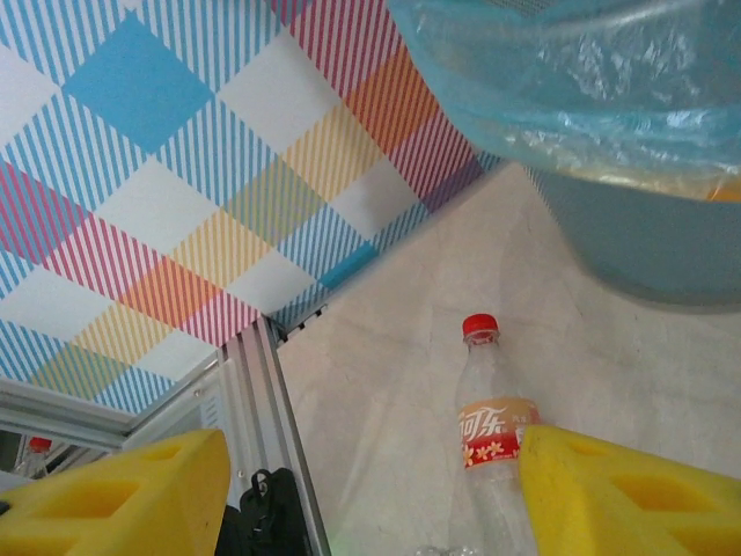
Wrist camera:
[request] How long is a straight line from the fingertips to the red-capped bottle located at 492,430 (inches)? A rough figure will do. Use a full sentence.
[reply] The gap from the gripper tips to the red-capped bottle located at 492,430 is around 10 inches.
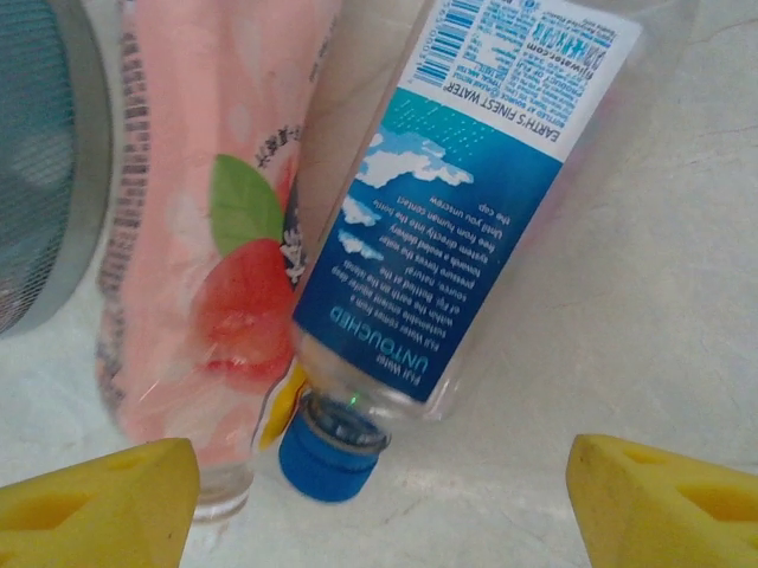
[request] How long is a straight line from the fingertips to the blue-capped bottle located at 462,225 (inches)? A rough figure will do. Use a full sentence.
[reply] The gap from the gripper tips to the blue-capped bottle located at 462,225 is around 2 inches.
